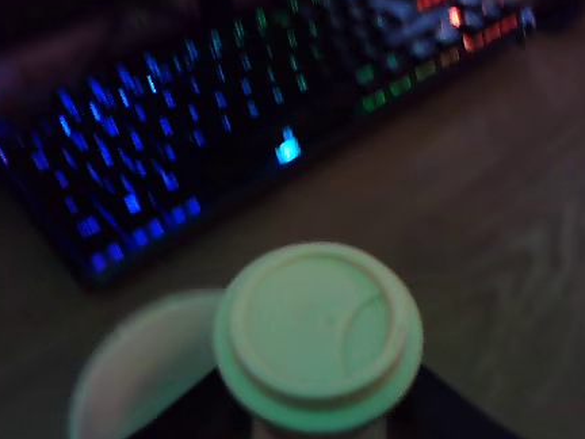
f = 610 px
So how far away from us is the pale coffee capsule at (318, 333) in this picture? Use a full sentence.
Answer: Looking through the camera, the pale coffee capsule at (318, 333) is about 0.089 m away.
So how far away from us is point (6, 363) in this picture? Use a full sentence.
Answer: Looking through the camera, point (6, 363) is about 0.296 m away.
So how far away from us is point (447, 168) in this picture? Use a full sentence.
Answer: Looking through the camera, point (447, 168) is about 0.375 m away.
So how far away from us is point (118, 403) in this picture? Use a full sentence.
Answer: Looking through the camera, point (118, 403) is about 0.208 m away.
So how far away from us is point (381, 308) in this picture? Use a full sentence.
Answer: Looking through the camera, point (381, 308) is about 0.093 m away.
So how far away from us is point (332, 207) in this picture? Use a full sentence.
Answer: Looking through the camera, point (332, 207) is about 0.357 m away.
